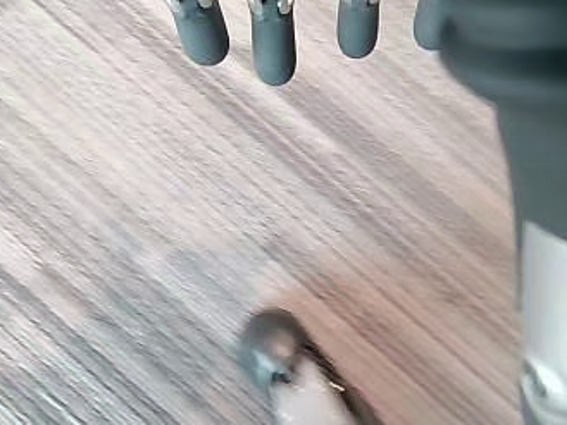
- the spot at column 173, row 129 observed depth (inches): 17.8
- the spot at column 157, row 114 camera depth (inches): 17.9
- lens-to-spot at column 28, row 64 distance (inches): 17.5
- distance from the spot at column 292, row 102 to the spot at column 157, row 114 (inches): 4.8
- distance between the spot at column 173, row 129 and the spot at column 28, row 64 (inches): 5.3
